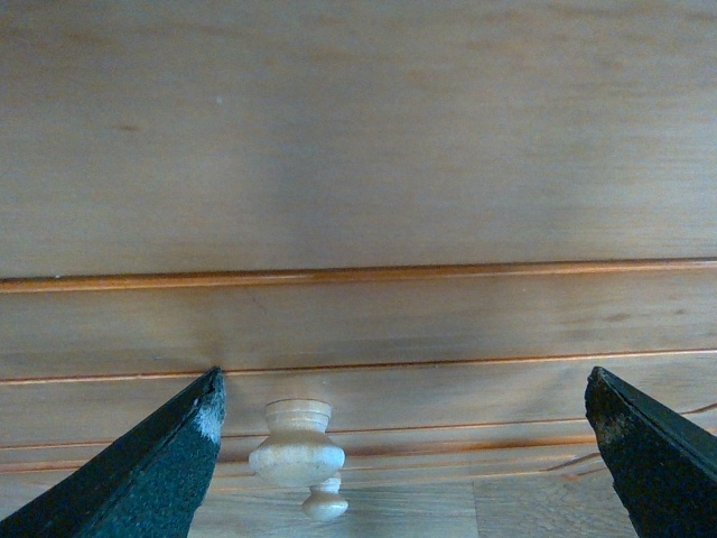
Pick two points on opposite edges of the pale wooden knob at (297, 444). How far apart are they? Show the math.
Physical span ≈ 2.3 cm
Endpoints: (297, 399), (297, 485)
Span in the image = 485 - 399 = 86 px
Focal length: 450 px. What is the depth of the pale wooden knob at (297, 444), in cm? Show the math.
Distance = focal length * physical span / span in the image = 450 * 2.3 / 86 = 12.0 cm
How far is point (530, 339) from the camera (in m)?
0.093
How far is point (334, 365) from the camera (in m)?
0.100
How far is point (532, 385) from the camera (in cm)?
11.9
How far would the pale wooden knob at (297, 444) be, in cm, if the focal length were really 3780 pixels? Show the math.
Distance = focal length * physical span / span in the image = 3780 * 2.3 / 86 = 101.1 cm
